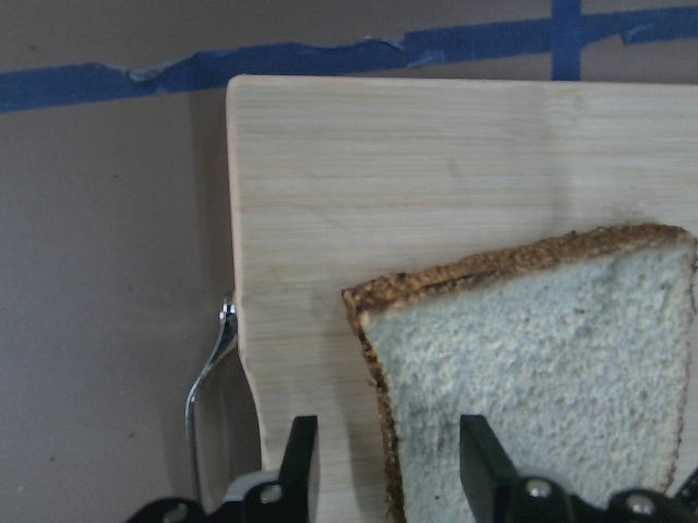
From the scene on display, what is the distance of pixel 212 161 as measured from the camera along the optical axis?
14.7 centimetres

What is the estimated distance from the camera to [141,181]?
145mm

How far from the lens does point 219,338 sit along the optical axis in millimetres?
163

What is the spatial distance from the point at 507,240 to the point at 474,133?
35mm

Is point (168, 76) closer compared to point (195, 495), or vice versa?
point (168, 76)

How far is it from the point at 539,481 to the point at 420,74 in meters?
0.113

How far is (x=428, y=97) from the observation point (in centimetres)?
14.3

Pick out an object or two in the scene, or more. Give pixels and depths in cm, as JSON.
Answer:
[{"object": "bread", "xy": [534, 369], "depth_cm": 15.4}, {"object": "wooden cutting board", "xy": [383, 173], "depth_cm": 14.5}]

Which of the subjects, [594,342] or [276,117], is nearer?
[276,117]

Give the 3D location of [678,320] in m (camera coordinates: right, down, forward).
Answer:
(0.103, 0.019, 0.159)

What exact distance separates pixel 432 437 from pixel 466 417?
12 mm

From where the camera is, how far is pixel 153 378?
16.3 cm

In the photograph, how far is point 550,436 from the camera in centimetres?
16.2

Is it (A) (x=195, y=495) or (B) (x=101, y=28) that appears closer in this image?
(B) (x=101, y=28)

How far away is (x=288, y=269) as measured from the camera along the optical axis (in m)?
0.146

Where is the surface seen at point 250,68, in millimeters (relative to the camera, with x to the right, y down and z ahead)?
(-28, -54, 142)

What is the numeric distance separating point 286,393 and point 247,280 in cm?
3.8

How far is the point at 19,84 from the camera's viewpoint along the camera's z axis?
0.133 meters
